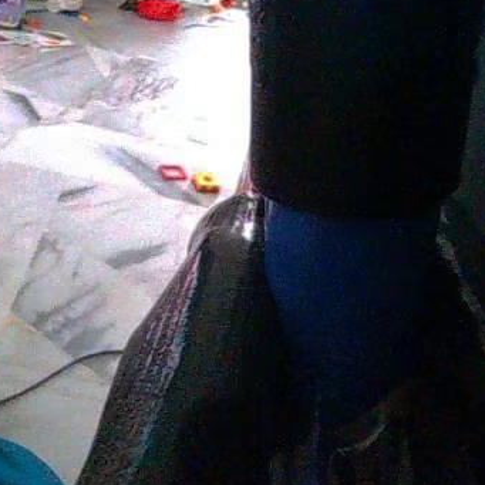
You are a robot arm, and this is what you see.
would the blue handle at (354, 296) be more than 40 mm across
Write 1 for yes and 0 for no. 0
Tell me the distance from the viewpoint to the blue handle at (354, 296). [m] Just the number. 0.064
